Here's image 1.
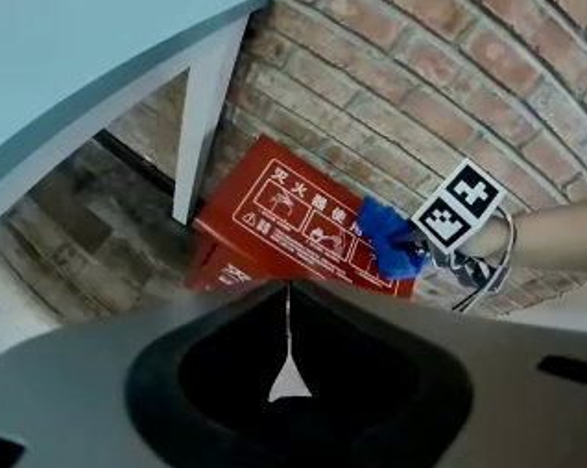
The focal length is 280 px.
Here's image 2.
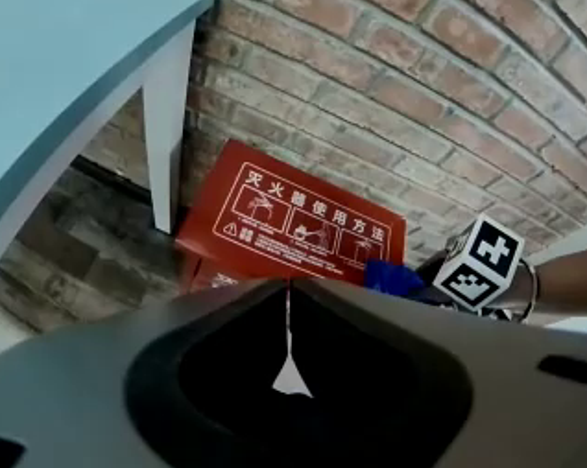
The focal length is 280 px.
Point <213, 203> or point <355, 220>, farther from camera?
point <355, 220>
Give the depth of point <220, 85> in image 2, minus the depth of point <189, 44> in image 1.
185 millimetres
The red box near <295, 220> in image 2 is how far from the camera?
440 millimetres
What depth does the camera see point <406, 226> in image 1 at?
446 millimetres
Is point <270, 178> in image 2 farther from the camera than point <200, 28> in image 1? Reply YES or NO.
YES
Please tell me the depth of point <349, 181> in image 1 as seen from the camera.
538 millimetres
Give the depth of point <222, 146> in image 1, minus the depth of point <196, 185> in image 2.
-93 millimetres
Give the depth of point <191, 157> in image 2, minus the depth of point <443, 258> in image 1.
252 millimetres
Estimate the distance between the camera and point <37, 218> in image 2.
726 millimetres
